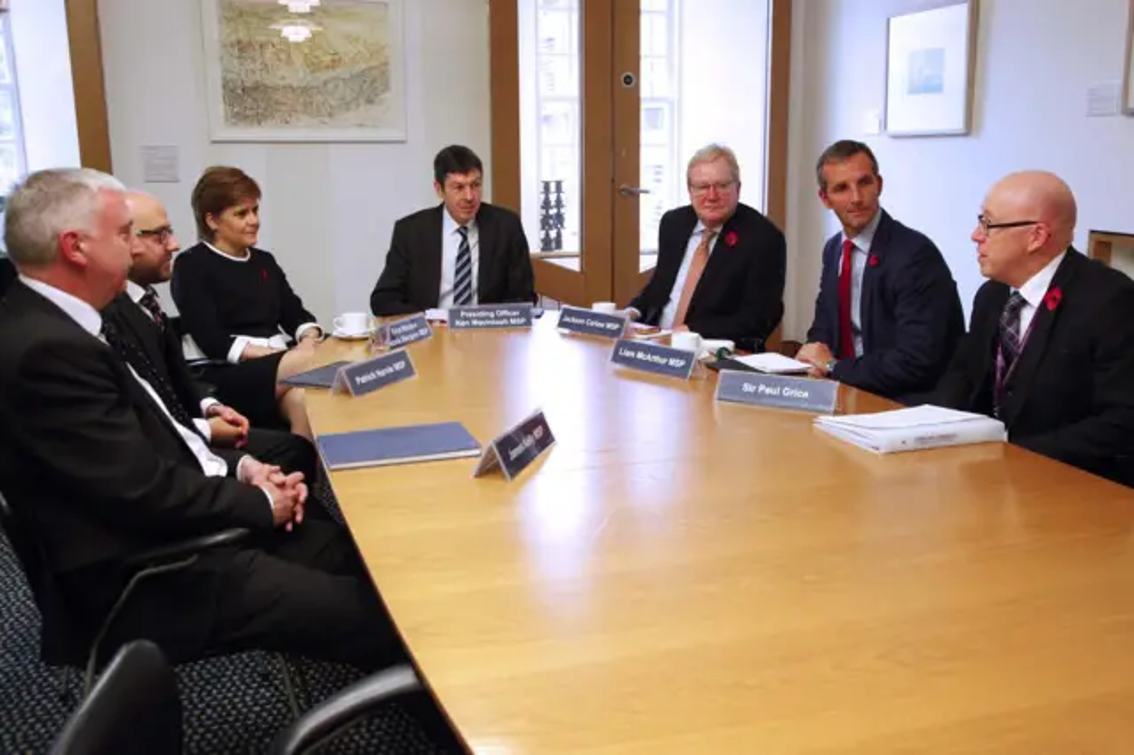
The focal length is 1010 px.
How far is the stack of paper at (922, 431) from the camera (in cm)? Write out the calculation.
Opposite edges: (832, 435), (999, 420)
Actual size ~ 33.4 cm
Size in pixels = sqrt((999 - 832)**2 + (435 - 420)**2) = 168 px
Depth = focal length * actual size / size in pixels = 1010 * 33.4 / 168 = 200.8 cm
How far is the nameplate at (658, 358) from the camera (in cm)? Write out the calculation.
Opposite edges: (612, 349), (694, 366)
Actual size ~ 22.8 cm
Size in pixels = sqrt((694 - 612)**2 + (366 - 349)**2) = 84 px
Depth = focal length * actual size / size in pixels = 1010 * 22.8 / 84 = 274.1 cm
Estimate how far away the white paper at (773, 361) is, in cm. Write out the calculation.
Opposite edges: (735, 361), (807, 363)
Actual size ~ 19.6 cm
Size in pixels = sqrt((807 - 735)**2 + (363 - 361)**2) = 72 px
Depth = focal length * actual size / size in pixels = 1010 * 19.6 / 72 = 274.9 cm
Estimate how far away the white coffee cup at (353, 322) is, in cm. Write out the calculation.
Opposite edges: (334, 324), (371, 322)
Actual size ~ 12.3 cm
Size in pixels = sqrt((371 - 334)**2 + (324 - 322)**2) = 37 px
Depth = focal length * actual size / size in pixels = 1010 * 12.3 / 37 = 335.8 cm
